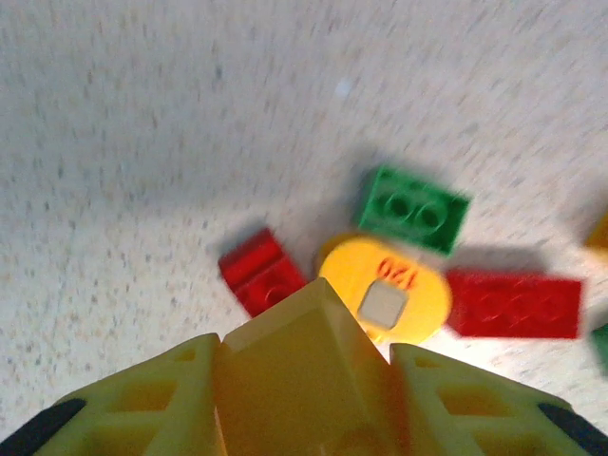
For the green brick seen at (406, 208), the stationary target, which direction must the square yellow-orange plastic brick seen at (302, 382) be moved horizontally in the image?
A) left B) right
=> B
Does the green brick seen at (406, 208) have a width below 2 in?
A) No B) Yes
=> B
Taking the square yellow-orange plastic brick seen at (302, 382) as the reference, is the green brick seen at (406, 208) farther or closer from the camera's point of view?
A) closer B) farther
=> B
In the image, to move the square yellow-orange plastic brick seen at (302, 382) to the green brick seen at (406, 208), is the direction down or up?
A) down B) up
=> B
